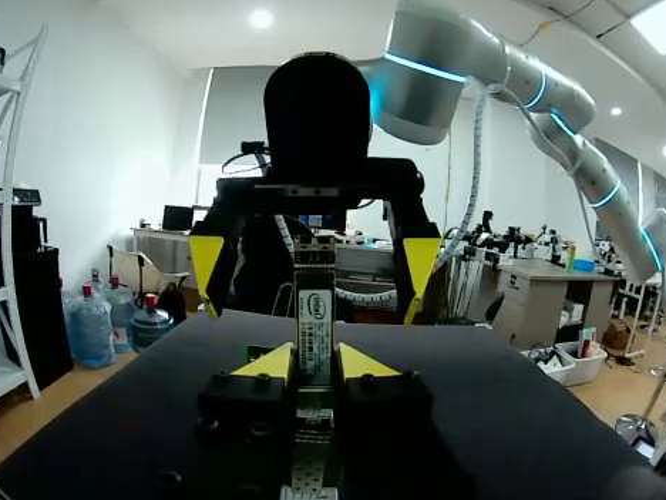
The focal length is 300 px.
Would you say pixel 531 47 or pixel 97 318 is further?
pixel 531 47

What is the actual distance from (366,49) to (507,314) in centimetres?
250.5

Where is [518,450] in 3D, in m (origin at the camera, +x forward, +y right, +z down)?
(0.236, 0.216, 0.233)

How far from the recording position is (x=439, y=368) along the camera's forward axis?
1.513 ft

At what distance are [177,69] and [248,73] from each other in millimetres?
828

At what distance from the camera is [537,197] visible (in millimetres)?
2851

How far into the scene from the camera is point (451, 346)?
54.9cm

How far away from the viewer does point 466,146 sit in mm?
2901

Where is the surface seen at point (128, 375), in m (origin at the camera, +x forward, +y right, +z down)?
(0.320, -0.280, 0.181)

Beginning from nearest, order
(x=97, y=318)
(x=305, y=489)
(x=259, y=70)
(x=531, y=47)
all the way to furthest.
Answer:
(x=305, y=489), (x=97, y=318), (x=531, y=47), (x=259, y=70)

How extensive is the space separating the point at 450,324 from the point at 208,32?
9.871 ft

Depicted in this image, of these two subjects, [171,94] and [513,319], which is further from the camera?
[171,94]

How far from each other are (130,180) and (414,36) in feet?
9.07

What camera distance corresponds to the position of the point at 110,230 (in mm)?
2005

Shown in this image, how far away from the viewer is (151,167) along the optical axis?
251.1 centimetres

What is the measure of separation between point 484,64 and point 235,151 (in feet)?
10.09

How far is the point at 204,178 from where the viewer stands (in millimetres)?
2991

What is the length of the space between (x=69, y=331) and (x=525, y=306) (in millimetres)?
2784

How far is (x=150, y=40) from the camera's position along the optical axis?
1.92 metres

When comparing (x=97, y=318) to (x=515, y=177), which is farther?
(x=515, y=177)

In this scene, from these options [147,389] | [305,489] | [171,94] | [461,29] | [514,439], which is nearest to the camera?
[305,489]

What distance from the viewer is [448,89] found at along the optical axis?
26.7 cm

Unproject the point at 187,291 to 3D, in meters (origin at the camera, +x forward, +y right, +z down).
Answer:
(3.013, -1.601, 0.475)
